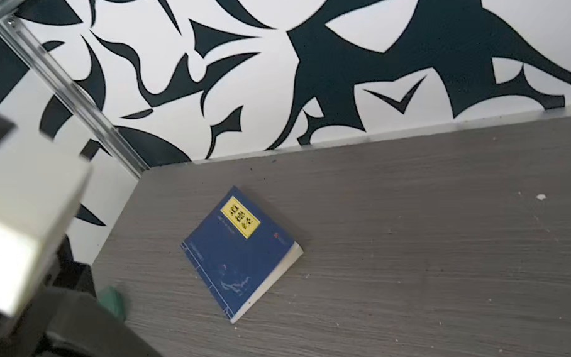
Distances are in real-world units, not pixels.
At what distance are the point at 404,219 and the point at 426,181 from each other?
5.7 cm

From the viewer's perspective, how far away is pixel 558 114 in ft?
1.761

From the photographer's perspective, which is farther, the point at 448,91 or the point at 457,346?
the point at 448,91

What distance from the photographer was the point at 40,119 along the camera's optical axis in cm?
77.4

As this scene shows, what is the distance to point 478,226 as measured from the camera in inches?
19.05

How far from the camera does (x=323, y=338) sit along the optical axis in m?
0.476

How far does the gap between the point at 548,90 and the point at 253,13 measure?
0.376m

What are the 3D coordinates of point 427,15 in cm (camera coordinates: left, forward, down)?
(-16.1, 52.8, -17.8)

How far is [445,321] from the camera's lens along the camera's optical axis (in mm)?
433

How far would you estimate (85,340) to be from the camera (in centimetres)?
13.8

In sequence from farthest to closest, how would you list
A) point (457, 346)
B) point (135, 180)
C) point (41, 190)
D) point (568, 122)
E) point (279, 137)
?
point (135, 180)
point (279, 137)
point (568, 122)
point (457, 346)
point (41, 190)

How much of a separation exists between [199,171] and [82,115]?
28.1 centimetres

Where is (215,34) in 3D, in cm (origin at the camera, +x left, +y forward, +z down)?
(11.1, 63.3, -20.1)

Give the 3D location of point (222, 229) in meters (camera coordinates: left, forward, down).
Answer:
(0.101, 0.642, 0.075)

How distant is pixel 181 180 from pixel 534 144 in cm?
56.9

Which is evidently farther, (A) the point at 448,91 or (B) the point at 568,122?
(A) the point at 448,91

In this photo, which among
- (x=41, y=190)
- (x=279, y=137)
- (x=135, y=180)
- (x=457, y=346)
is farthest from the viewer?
(x=135, y=180)

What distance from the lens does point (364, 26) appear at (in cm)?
55.9

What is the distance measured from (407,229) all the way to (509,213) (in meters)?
0.103

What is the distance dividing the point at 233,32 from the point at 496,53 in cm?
34.0

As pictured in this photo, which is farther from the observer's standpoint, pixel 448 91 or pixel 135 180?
pixel 135 180

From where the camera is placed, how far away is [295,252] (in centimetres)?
55.6

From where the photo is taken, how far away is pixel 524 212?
0.473m
